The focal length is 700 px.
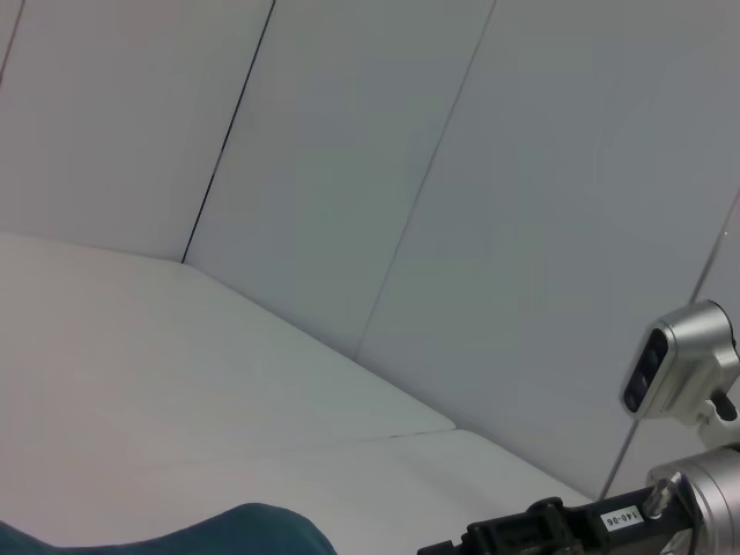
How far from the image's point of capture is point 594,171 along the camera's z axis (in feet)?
2.88

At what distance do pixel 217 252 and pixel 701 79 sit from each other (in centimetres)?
76.8

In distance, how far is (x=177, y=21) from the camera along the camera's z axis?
1057 mm

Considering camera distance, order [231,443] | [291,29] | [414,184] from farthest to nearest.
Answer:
1. [291,29]
2. [414,184]
3. [231,443]

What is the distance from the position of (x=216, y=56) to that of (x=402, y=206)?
15.85 inches

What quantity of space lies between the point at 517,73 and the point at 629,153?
19.3 centimetres

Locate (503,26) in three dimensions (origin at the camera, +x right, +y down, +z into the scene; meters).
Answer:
(0.192, -0.351, 0.970)

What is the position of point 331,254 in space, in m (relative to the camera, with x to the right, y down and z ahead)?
(-0.048, -0.042, 1.083)

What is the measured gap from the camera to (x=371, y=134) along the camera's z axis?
3.499 feet

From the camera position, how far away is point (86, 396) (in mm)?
571

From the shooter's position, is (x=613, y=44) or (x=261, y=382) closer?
(x=261, y=382)

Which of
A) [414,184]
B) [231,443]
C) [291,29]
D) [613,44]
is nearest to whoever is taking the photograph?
[231,443]

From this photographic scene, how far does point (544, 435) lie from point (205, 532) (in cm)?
54.6

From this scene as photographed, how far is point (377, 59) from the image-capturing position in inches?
42.29

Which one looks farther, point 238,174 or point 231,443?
point 238,174

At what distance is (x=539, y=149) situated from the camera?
36.31 inches

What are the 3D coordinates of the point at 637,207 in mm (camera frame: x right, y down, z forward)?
(328, -89, 847)

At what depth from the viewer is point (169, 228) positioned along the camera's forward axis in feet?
3.91

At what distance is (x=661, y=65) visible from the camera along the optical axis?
2.793 ft

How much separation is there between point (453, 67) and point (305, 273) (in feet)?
1.24

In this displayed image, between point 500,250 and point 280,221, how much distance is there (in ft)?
1.25

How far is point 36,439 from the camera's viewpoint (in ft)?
1.56

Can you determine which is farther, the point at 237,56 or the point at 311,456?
the point at 237,56
